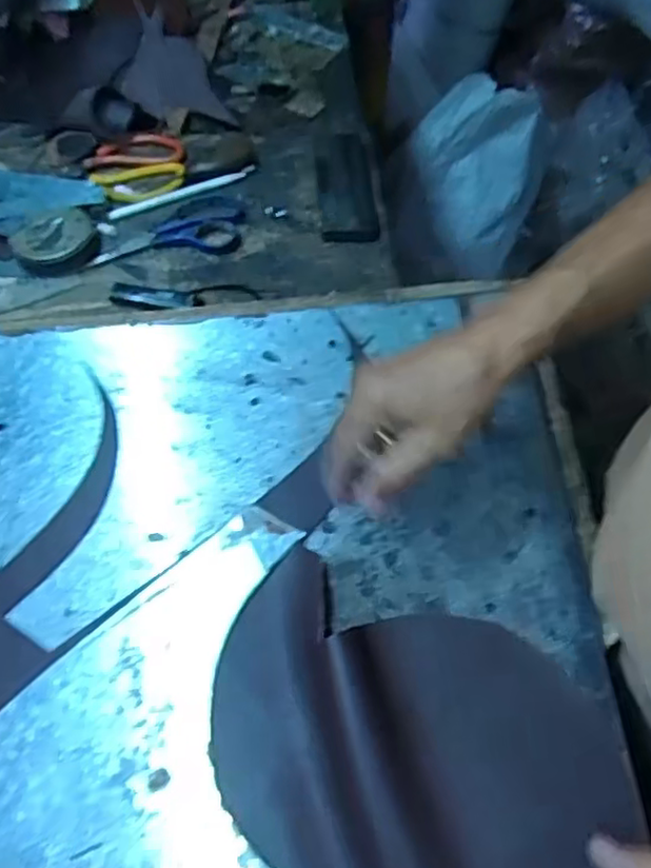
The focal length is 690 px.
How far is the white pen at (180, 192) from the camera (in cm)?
71.1
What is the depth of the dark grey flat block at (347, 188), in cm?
71.0
